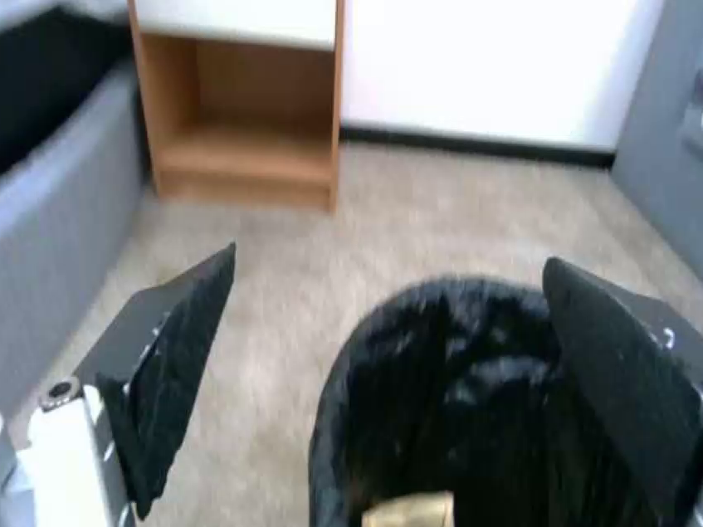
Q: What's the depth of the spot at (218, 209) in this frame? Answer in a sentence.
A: Its depth is about 90.9 centimeters.
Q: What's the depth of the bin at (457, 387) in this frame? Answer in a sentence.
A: Its depth is about 33.1 centimeters.
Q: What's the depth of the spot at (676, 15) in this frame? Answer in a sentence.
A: Its depth is about 99.7 centimeters.
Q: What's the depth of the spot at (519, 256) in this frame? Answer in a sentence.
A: Its depth is about 87.7 centimeters.
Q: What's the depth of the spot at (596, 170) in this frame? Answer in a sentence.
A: Its depth is about 122.6 centimeters.
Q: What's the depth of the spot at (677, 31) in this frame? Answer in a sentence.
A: Its depth is about 99.1 centimeters.
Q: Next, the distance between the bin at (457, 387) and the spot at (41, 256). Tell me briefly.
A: Estimated: 56.4 centimeters.
